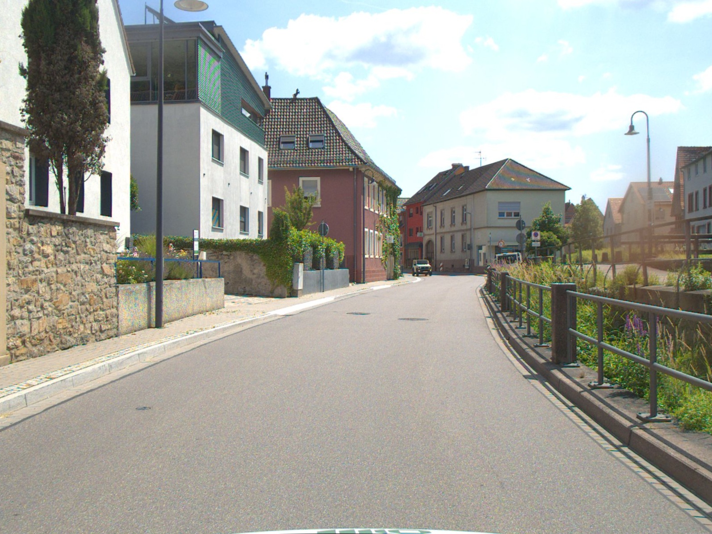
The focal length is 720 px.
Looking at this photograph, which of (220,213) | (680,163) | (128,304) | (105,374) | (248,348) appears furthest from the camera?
(680,163)

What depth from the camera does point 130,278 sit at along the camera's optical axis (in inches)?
542

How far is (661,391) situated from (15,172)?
26.0ft

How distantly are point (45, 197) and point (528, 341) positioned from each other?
10.7 m

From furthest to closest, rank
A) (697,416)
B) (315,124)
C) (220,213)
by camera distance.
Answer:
(315,124) > (220,213) > (697,416)

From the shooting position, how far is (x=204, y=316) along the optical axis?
1691cm

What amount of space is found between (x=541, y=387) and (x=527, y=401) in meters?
0.94

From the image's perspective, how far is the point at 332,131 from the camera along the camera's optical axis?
161 feet

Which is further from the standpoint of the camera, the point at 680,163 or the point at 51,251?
the point at 680,163

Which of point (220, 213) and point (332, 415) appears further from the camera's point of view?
point (220, 213)

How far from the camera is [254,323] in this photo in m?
16.6

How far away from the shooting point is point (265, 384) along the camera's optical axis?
28.4 ft

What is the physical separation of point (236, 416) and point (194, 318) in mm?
9709

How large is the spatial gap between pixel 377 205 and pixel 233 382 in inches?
1766

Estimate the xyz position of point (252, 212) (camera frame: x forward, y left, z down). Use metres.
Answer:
(38.31, 5.53, -2.76)

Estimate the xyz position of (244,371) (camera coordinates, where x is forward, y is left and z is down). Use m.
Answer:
(9.66, 1.51, 1.34)

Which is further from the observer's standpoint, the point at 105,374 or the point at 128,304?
the point at 128,304

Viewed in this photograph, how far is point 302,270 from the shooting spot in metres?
28.6

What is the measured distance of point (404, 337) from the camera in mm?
14270

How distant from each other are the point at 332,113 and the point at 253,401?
5003cm

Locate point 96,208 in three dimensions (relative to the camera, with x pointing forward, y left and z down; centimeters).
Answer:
(1831, 668, -144)

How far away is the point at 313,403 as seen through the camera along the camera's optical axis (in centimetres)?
764

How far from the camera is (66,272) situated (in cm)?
1050
